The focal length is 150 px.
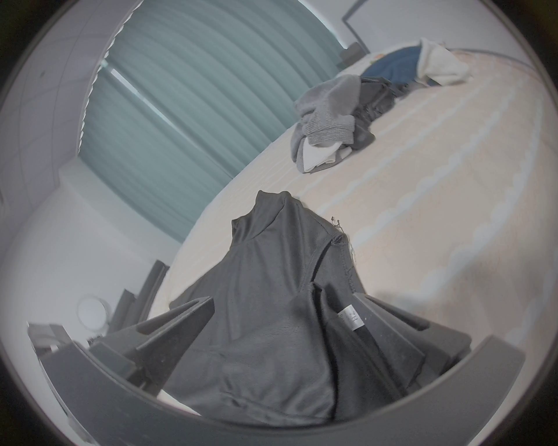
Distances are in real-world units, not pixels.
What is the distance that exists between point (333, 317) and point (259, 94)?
159.7 centimetres

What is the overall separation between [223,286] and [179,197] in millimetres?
1986

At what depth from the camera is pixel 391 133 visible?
0.20 m

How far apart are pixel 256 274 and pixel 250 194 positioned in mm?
376

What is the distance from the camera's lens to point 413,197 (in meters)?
0.12

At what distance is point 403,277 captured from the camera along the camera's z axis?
95 mm

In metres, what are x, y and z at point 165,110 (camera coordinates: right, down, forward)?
(-1.168, -1.164, 1.089)

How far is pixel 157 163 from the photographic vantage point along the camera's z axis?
145.1cm

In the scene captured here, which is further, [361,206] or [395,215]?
[361,206]

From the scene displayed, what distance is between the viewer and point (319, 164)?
0.28 m

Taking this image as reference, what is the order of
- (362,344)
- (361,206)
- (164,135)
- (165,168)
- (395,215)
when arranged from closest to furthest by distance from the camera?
(362,344) → (395,215) → (361,206) → (164,135) → (165,168)

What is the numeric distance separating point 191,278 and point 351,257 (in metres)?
0.52

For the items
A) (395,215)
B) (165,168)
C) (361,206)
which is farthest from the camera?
(165,168)

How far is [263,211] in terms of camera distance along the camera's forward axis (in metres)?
0.32

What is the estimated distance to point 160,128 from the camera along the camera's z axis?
1.20 metres

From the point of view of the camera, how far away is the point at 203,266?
1.435 ft

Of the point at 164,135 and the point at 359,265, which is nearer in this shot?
the point at 359,265

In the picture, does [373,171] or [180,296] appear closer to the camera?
[373,171]

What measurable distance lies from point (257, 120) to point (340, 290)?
153.9cm

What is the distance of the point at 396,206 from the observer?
133 mm

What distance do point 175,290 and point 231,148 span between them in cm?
137.1

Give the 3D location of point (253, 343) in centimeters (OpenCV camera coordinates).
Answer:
(-2.7, 13.3, 13.7)

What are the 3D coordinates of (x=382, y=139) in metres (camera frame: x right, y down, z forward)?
(0.180, -0.143, 0.207)
